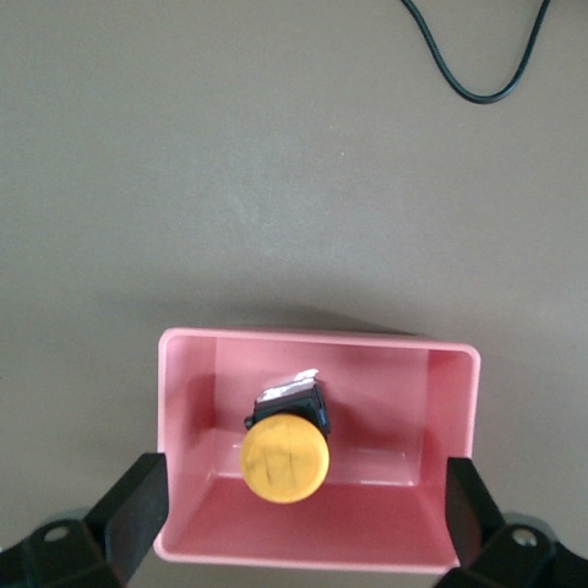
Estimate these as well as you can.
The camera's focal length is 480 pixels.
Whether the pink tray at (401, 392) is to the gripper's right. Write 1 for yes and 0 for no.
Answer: 1
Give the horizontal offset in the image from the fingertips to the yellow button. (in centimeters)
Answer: 1.4 to the left
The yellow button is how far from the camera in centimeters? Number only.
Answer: 20.3
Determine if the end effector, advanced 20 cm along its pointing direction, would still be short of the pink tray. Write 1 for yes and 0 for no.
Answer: 0
